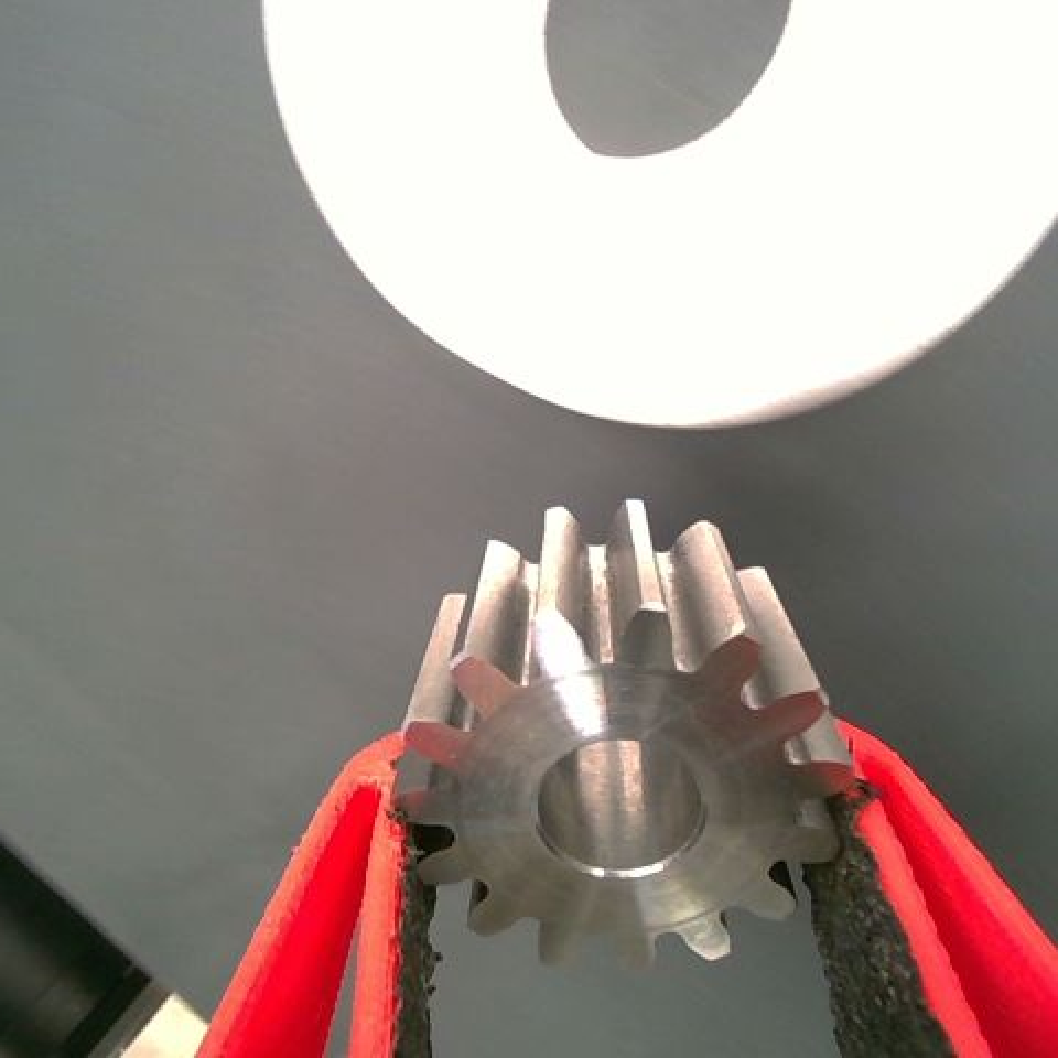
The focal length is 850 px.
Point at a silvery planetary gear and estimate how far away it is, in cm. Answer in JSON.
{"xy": [624, 732], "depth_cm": 7.4}
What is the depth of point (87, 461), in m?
0.20
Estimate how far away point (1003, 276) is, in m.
0.15
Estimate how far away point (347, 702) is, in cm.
20.0
